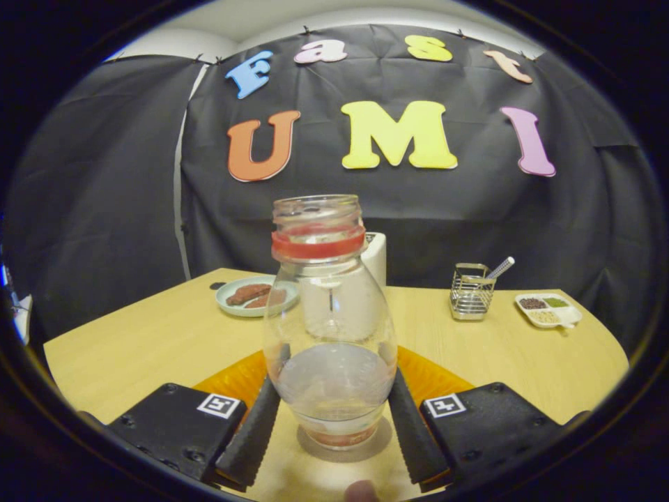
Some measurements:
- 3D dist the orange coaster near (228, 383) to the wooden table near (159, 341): 384 millimetres
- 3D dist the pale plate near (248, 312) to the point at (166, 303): 309 millimetres
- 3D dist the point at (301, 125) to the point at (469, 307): 774 millimetres
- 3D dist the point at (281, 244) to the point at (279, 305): 29 millimetres
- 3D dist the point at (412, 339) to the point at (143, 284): 1031 millimetres
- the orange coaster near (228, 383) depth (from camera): 82 millimetres
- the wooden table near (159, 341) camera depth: 306 millimetres
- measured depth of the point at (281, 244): 85 millimetres
